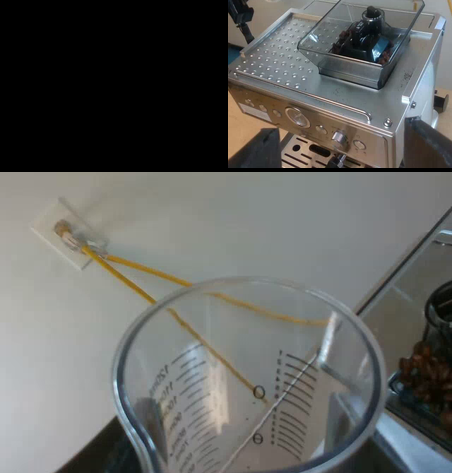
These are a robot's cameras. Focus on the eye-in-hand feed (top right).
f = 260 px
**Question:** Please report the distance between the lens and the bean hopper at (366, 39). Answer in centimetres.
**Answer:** 38.3 cm.

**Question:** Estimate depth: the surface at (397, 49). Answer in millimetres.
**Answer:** 325 mm.

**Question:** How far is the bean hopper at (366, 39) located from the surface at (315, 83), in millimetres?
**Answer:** 100 mm.

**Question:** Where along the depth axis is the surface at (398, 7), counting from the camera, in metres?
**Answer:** 0.430 m.

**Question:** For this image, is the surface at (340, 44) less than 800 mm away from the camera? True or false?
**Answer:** True.

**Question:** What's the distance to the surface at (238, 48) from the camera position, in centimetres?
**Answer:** 239.6 cm.

